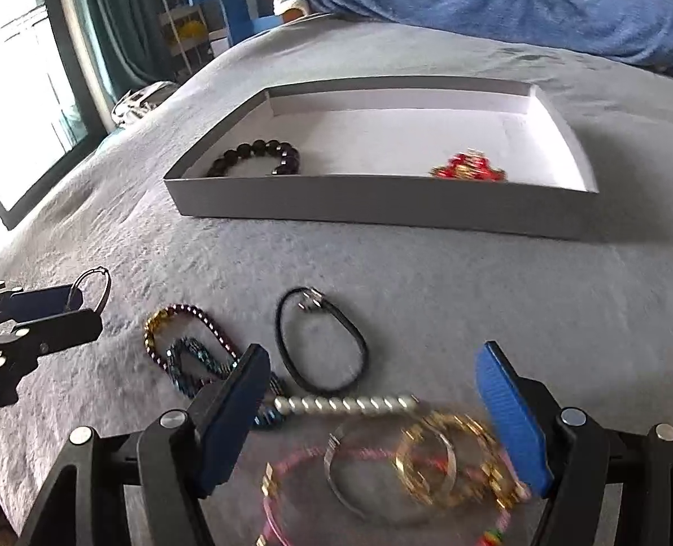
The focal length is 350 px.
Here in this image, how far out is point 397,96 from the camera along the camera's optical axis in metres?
0.314

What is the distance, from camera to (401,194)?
7.35 inches

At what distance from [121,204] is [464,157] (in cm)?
31.9

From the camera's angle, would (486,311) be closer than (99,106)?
Yes

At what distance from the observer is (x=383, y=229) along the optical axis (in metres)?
0.208

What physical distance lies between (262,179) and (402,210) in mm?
86

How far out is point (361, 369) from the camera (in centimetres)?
14.7

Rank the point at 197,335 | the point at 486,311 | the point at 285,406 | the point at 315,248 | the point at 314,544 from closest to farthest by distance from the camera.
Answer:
1. the point at 314,544
2. the point at 285,406
3. the point at 486,311
4. the point at 197,335
5. the point at 315,248

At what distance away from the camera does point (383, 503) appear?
0.108 m

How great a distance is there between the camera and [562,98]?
0.331m

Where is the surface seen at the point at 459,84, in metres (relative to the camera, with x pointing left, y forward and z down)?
(-0.117, 0.288, -0.185)

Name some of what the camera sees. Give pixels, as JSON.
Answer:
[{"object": "silver bangle", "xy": [374, 485]}, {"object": "black cord bracelet", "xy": [323, 344]}, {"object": "gold bracelet", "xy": [448, 462]}, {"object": "pearl strand", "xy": [346, 406]}]

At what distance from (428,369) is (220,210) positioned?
0.177 m

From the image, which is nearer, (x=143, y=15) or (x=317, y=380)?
(x=317, y=380)

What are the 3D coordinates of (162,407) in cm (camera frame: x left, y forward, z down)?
(8.9, 15.0, 6.7)

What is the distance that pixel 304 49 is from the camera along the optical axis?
613 millimetres

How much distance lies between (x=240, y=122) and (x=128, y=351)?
242mm

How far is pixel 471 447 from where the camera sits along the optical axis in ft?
0.378
